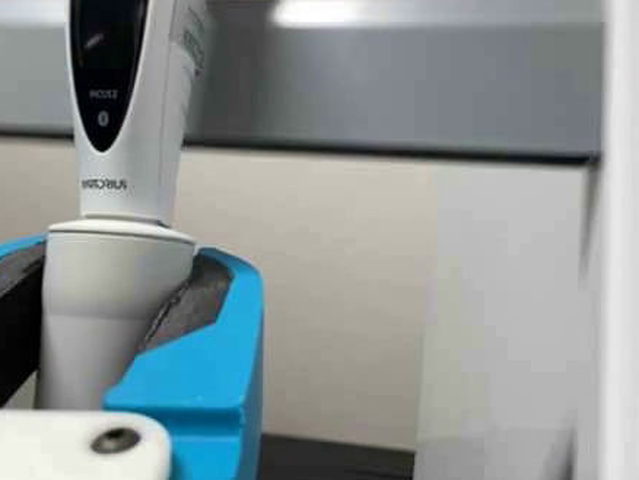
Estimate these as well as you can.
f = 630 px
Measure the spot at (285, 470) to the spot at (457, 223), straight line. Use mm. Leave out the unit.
386
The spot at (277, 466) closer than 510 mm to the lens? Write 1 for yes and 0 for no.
0
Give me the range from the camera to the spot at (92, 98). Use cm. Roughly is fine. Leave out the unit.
11
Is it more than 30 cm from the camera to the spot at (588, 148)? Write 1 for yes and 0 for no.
0
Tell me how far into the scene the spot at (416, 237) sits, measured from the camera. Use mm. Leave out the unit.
881
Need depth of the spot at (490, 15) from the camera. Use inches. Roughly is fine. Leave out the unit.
8
